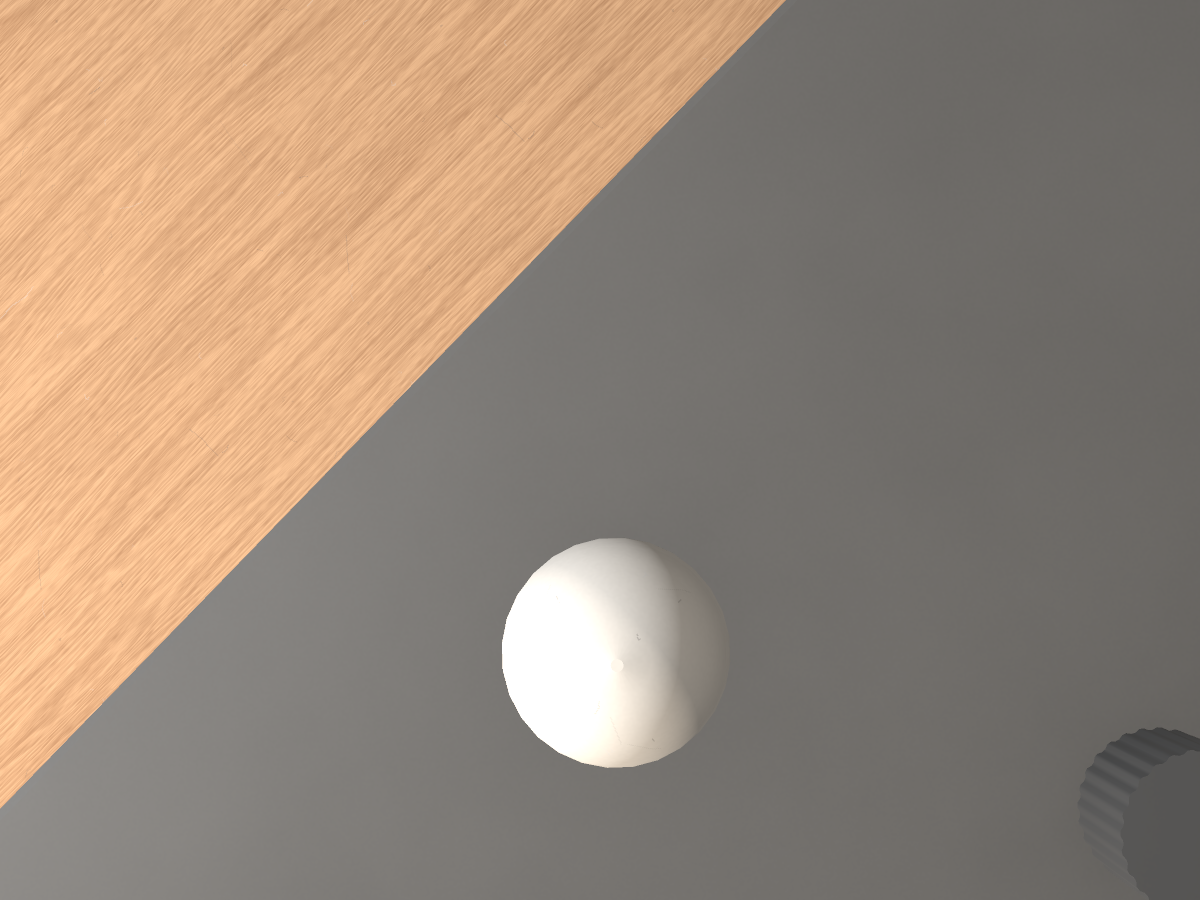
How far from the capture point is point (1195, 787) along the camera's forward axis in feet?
0.851

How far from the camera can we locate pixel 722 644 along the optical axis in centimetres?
25.4

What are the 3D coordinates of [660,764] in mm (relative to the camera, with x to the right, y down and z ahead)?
(12, 64, 283)

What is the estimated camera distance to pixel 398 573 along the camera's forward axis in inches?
11.20

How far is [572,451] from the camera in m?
0.285

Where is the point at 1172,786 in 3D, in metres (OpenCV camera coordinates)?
(0.107, 0.063, 0.260)

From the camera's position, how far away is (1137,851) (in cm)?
25.9

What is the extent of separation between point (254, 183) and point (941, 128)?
34.27 inches

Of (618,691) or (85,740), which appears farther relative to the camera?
(85,740)

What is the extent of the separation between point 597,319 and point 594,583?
0.064 meters

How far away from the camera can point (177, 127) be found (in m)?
1.079

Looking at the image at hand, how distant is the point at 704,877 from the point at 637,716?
0.191 feet

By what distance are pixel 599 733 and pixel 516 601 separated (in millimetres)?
30

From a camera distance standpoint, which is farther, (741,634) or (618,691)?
(741,634)

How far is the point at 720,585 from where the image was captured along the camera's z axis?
284 millimetres

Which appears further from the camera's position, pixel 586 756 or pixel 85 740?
pixel 85 740

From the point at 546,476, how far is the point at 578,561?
0.119 feet

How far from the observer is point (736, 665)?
0.284m

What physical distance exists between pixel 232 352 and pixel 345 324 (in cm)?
9.0

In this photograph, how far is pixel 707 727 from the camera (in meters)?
0.283

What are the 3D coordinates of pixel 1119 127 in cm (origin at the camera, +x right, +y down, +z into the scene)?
(10.7, -6.6, 28.7)
